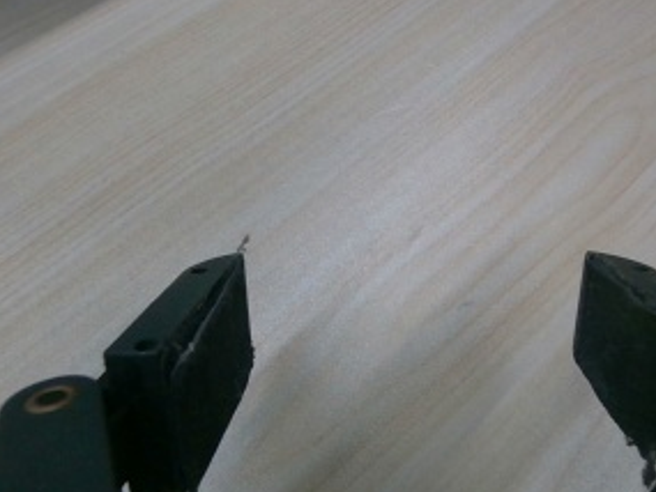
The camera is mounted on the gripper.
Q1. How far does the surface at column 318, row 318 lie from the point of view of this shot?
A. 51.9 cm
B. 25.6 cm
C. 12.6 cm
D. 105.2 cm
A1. C. 12.6 cm

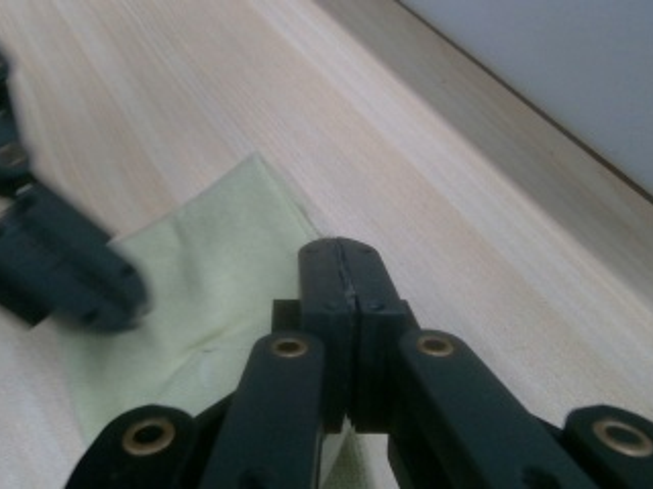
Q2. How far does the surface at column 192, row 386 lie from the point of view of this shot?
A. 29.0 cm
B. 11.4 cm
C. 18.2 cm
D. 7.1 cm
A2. B. 11.4 cm

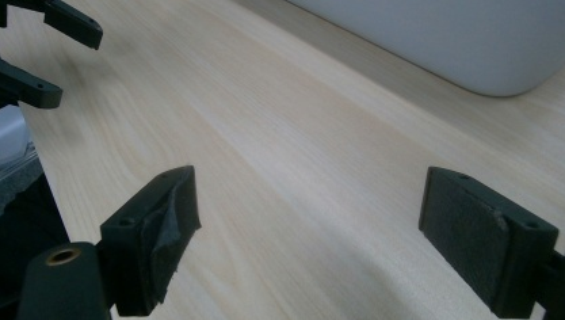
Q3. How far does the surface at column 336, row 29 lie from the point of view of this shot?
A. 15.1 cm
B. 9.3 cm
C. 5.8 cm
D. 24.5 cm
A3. D. 24.5 cm

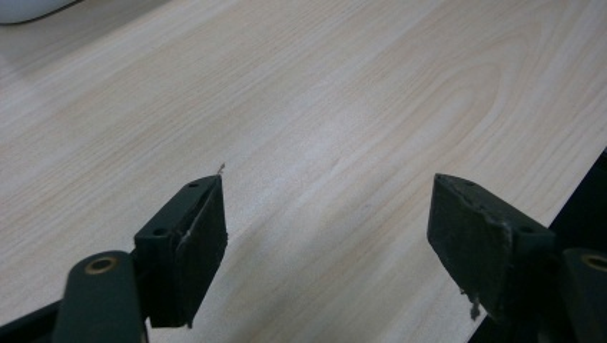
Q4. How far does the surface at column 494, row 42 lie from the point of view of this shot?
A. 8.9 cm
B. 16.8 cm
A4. B. 16.8 cm

